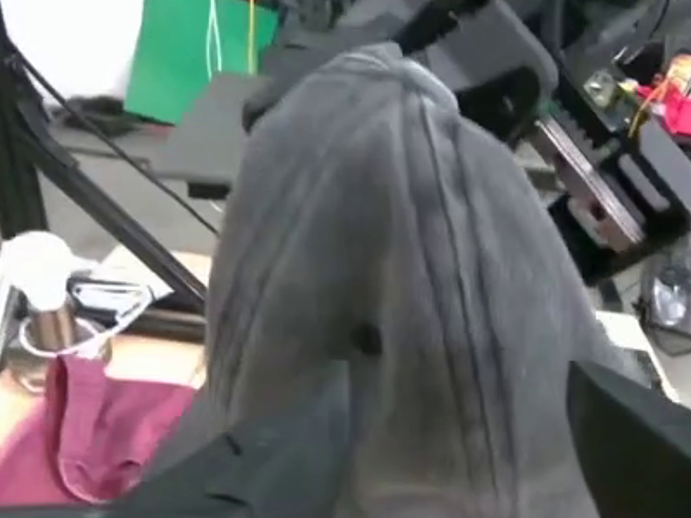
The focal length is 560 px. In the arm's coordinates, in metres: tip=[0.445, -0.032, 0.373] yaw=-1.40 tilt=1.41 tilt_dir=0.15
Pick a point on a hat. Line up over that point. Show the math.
Hat: at (387, 285)
Spot straight below the gripper: (458, 418)
Gap right in the image ≈ -0.018 m
Gap up in the image ≈ 0.013 m
Image right, in the arm's axes = (cos(yaw), sin(yaw)) = (cos(-1.40), sin(-1.40)) = (0.170, -0.985)
Image up, in the arm's axes = (-sin(yaw), cos(yaw)) = (0.985, 0.170)
Move = gap right × image right + gap up × image up = -0.018 × (0.170, -0.985) + 0.013 × (0.985, 0.170) = (0.010, 0.020) m
New position = tip + move = (0.445, -0.032) + (0.010, 0.020) = (0.455, -0.012) m
Length of the move = √(0.010² + 0.020²) = 0.022 m
Already lined up (within 0.02 m)? 0.022 ≥ 0.02, so no
